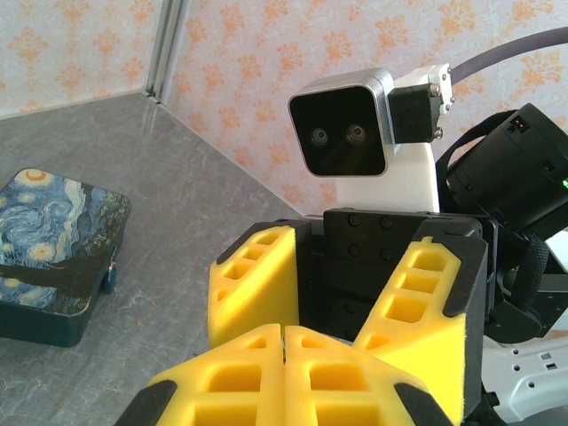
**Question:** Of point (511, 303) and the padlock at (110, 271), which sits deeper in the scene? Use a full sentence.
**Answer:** Between the padlock at (110, 271) and point (511, 303), the one that lies farther from the camera is the padlock at (110, 271).

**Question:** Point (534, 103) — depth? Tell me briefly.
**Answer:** From the lens, point (534, 103) is about 20.3 in away.

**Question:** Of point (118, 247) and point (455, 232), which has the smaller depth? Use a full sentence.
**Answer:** In the comparison between point (118, 247) and point (455, 232), the closer to the camera is point (455, 232).

